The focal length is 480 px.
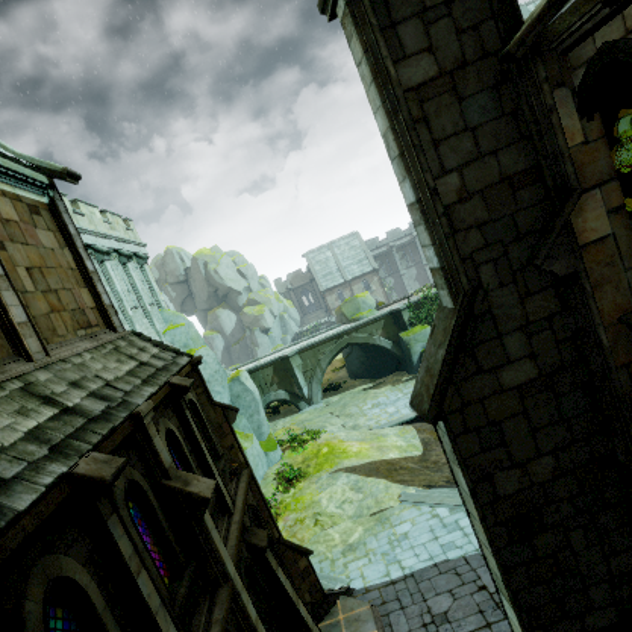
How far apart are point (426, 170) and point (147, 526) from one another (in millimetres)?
6961

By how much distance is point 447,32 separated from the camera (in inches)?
286

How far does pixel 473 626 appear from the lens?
41.2 feet

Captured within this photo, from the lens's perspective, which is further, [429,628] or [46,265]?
[429,628]

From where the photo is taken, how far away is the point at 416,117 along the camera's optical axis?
7323 mm

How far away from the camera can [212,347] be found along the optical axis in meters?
68.6

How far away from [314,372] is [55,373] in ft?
101

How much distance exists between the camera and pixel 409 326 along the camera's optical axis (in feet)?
125

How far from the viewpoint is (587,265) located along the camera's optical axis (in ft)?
24.6

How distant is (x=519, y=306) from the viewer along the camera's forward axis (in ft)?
25.1

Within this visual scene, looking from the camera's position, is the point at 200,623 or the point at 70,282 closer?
the point at 200,623

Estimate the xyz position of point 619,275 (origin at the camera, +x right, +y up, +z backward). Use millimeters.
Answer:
(4456, 552, -7550)

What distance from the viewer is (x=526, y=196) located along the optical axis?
752 cm

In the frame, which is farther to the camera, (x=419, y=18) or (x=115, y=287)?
(x=115, y=287)

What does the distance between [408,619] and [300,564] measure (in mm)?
3457

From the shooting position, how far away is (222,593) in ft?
26.2

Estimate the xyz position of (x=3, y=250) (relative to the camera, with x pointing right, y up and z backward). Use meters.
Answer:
(-5.76, 1.17, -8.74)

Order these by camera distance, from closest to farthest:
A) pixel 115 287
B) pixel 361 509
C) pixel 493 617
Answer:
pixel 493 617 → pixel 361 509 → pixel 115 287

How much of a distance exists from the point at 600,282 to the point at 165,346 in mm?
10104

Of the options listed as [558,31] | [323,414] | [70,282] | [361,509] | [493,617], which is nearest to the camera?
[558,31]

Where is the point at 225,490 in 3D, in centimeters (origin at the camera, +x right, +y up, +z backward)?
(-220, -423, -1121)

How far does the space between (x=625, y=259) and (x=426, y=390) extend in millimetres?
3425

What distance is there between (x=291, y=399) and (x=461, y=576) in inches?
958
